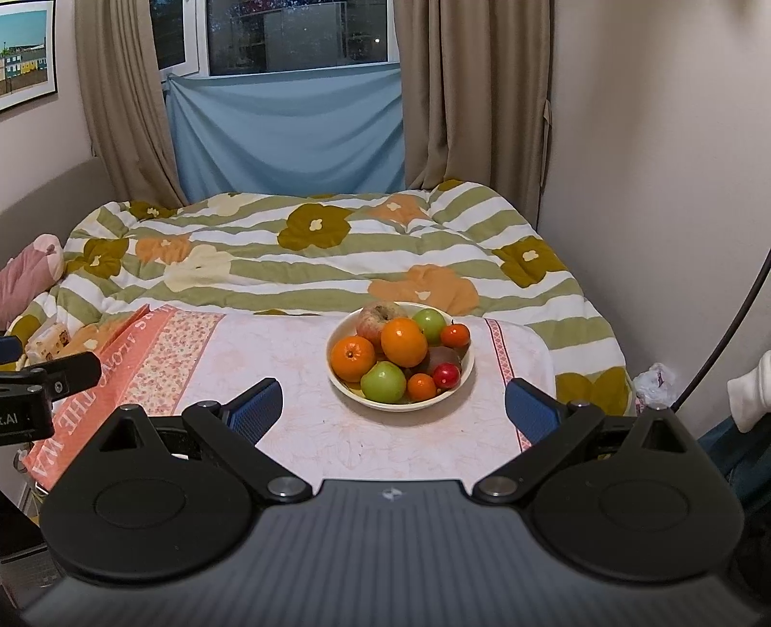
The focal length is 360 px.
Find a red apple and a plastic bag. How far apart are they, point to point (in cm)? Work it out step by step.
Red apple: at (370, 323), depth ≈ 46.6 cm
Plastic bag: at (654, 386), depth ≈ 72.5 cm
Difference across the image ≈ 73.7 cm
Depth difference = 72.5 - 46.6 = 25.9 cm
Straight-line distance = √(difference across the image² + depth difference²) = √(73.7² + 25.9²) = 78.1 cm
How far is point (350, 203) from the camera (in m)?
1.368
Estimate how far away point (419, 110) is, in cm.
127.7
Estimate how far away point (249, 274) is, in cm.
99.3
